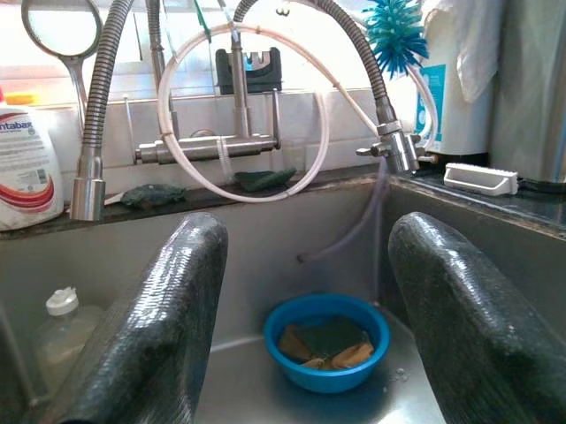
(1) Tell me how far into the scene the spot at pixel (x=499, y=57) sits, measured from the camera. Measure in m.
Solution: I'd estimate 0.417 metres.
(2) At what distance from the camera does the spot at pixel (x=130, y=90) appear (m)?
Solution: The camera is 0.486 metres from the spot at pixel (x=130, y=90).
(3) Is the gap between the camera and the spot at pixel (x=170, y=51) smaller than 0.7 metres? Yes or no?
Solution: yes
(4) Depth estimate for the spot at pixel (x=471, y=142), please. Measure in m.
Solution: Roughly 0.457 metres from the viewpoint.
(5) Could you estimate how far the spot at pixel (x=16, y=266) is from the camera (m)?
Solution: That's 0.388 metres.
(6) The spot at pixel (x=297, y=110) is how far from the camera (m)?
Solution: 0.512 metres from the camera.
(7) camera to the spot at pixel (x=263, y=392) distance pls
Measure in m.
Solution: Its depth is about 0.431 metres.
